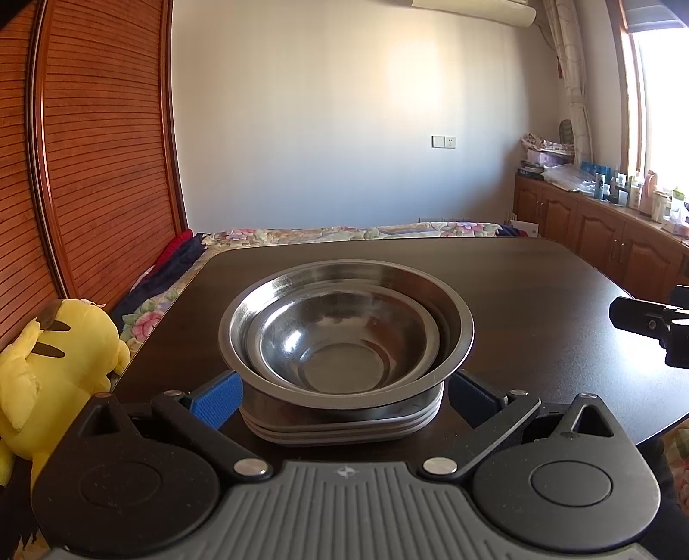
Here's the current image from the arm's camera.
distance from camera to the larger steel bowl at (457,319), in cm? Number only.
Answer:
19.9
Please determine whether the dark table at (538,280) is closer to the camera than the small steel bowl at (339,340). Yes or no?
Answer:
no
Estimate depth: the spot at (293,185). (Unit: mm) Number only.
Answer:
2121
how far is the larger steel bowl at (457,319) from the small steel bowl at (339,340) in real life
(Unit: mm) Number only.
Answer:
94
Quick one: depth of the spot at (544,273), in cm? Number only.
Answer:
43.4
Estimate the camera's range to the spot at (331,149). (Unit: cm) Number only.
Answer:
201.2
